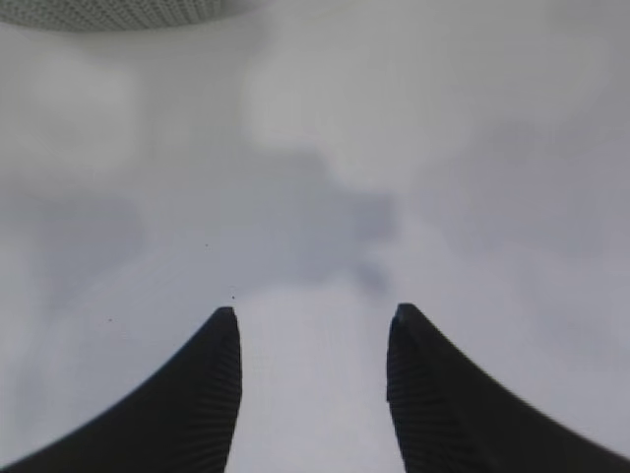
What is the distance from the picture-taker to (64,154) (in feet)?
0.75

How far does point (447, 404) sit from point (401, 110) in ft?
0.61

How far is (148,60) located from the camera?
0.24 meters

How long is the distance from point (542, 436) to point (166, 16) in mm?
220

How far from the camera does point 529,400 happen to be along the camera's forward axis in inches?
9.07

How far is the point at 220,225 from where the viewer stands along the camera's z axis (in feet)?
0.75

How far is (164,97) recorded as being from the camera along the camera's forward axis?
0.23 metres

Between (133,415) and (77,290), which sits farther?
(77,290)

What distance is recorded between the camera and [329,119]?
238 millimetres

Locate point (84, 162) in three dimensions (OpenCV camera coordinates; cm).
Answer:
(-10.9, -2.6, 22.9)

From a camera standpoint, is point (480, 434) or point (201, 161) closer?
point (480, 434)

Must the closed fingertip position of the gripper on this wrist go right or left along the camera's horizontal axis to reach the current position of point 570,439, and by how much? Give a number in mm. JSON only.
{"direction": "right", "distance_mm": 36}

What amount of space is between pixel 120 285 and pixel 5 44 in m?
0.13

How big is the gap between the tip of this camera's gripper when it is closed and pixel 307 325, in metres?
0.11

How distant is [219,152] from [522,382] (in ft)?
0.60

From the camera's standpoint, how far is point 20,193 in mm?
225

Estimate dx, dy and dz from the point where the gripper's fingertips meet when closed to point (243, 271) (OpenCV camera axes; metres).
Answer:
(-0.033, 0.000, 0.107)

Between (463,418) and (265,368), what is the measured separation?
0.538ft

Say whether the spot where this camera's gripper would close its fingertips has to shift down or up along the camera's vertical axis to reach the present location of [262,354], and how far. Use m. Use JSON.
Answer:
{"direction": "down", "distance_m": 0.038}

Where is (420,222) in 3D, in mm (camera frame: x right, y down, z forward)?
(51, 2, 236)

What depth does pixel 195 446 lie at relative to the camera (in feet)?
0.26

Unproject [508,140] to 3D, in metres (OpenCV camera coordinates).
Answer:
(0.096, -0.039, 0.242)

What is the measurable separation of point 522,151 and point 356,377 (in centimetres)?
13.7

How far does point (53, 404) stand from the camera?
217 mm
